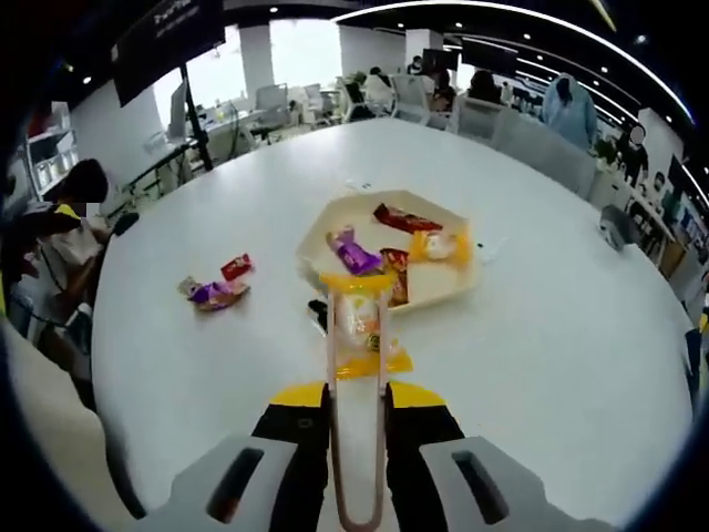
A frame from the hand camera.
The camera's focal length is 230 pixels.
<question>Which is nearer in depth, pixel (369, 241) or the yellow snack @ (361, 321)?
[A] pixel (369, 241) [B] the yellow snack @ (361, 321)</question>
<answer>[B]</answer>
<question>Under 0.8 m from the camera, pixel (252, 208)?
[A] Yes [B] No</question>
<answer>[A]</answer>
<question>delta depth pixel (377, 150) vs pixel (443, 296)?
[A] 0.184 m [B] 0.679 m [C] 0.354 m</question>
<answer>[C]</answer>
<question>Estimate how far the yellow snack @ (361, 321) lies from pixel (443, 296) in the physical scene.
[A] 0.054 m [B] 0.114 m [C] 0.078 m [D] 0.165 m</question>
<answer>[B]</answer>
